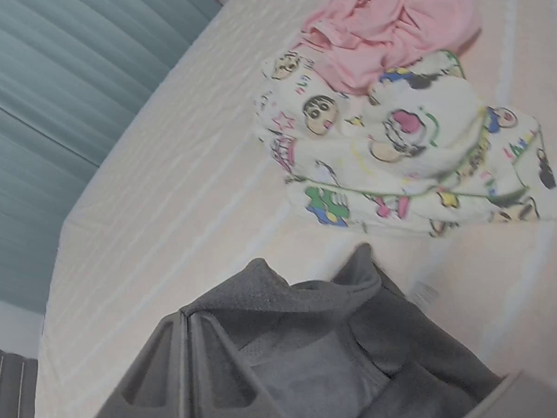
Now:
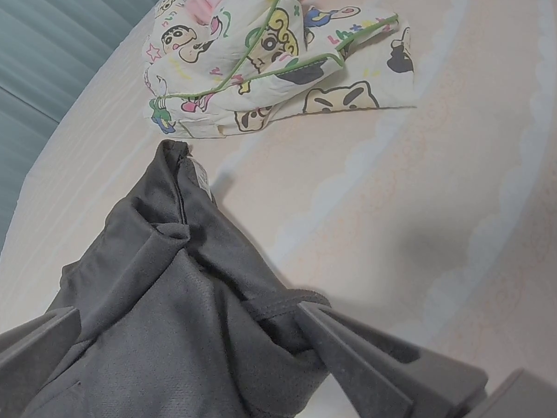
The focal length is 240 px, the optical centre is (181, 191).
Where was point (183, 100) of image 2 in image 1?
[369, 199]
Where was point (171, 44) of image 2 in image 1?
[320, 119]
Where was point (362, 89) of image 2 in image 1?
[531, 205]
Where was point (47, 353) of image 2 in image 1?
on the gripper
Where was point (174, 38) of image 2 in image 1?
[321, 112]
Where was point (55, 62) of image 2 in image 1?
[90, 104]
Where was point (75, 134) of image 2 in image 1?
[134, 187]
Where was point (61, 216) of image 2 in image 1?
[151, 295]
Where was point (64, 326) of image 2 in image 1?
on the gripper
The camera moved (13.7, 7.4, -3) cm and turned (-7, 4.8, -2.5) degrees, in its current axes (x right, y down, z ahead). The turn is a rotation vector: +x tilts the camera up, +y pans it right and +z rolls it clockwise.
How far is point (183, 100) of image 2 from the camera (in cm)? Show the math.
Same point in image 1: (369, 199)
Lens distortion: too large to triangulate
Depth ≈ 20.3 cm
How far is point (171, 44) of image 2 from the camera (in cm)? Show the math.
Same point in image 1: (320, 119)
Lens distortion: too large to triangulate
Depth ≈ 24.5 cm
